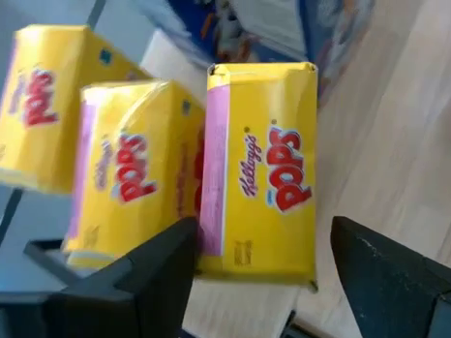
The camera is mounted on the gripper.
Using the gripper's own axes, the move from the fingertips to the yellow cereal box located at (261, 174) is 3 mm to the left, 23 mm up and 6 mm back.
